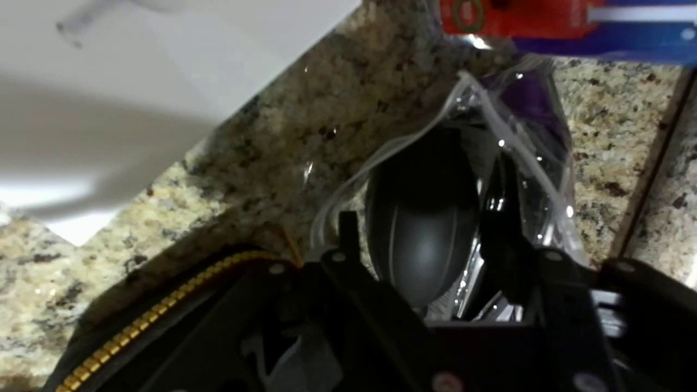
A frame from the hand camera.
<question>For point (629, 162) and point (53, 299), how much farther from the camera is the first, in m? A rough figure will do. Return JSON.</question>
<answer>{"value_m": 0.07}</answer>
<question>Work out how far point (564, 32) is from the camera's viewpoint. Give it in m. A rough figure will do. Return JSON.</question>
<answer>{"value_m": 0.13}</answer>
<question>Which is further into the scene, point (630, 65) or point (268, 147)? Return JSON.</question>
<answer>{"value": "point (630, 65)"}</answer>
